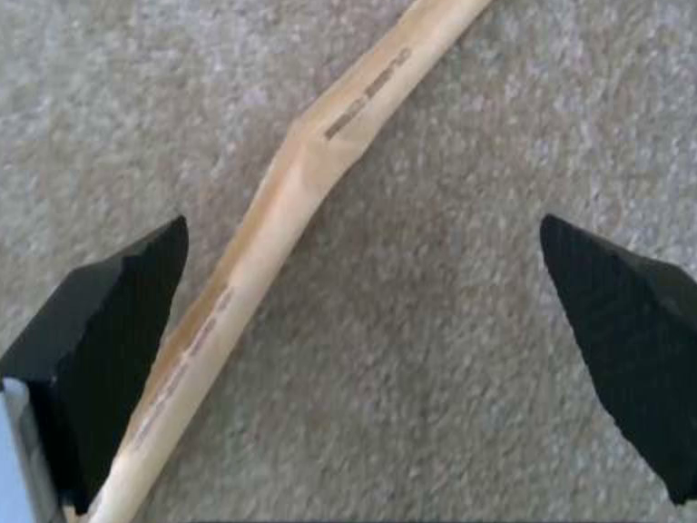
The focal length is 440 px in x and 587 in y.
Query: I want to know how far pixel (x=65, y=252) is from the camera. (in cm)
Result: Looks like 12 centimeters.
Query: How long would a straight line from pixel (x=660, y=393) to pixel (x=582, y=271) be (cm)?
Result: approx 3 centimeters
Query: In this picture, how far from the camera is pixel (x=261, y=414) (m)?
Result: The camera is 0.13 meters from pixel (x=261, y=414).
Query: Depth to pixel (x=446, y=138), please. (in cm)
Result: It's roughly 14 centimeters from the lens.
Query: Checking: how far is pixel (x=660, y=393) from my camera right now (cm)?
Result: Around 9 centimeters.
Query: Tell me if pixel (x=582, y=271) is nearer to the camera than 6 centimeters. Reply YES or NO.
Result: NO
